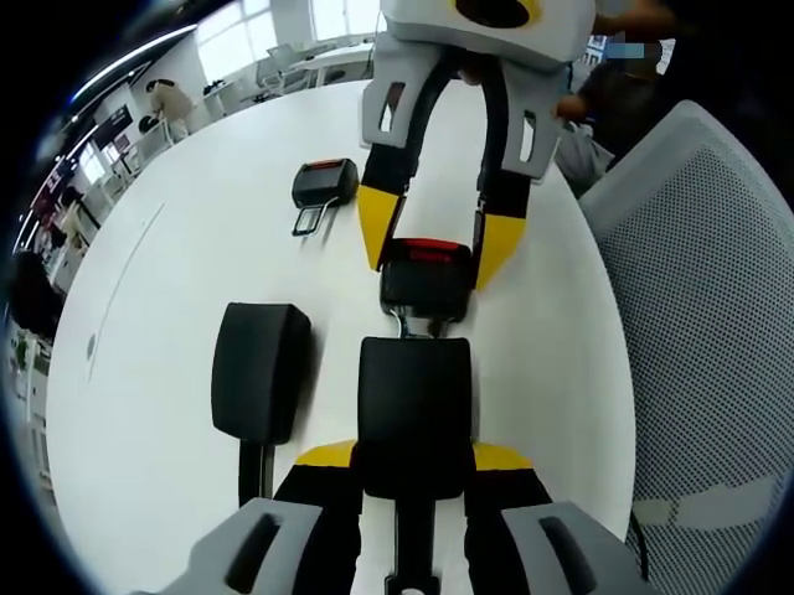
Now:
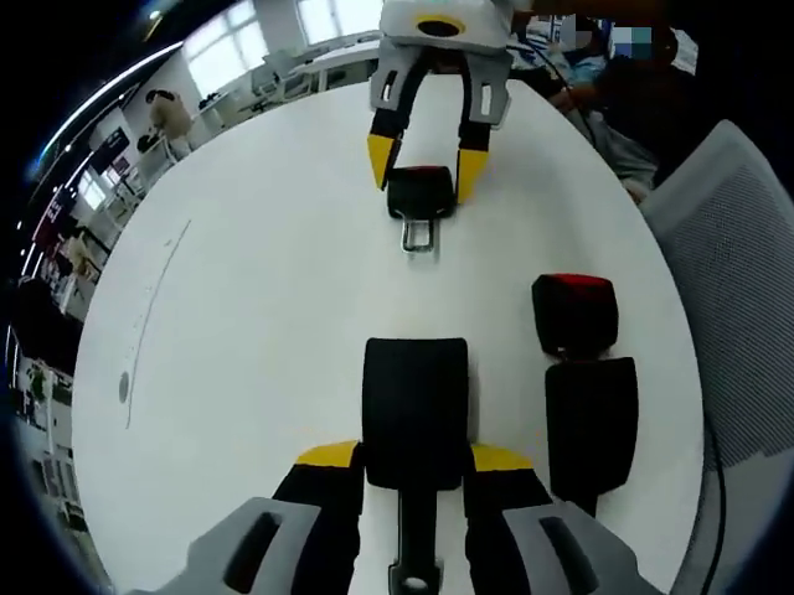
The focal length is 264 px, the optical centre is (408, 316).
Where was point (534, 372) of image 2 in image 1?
hidden
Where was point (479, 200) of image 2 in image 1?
hidden
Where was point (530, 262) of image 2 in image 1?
hidden
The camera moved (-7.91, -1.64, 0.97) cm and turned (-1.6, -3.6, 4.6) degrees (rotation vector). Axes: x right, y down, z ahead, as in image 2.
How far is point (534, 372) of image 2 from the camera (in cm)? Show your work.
Match in image 1: hidden, so can't triangulate
Depth ≈ 14.2 cm
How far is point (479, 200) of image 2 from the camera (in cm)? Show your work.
Match in image 1: hidden, so can't triangulate
Depth ≈ 19.9 cm
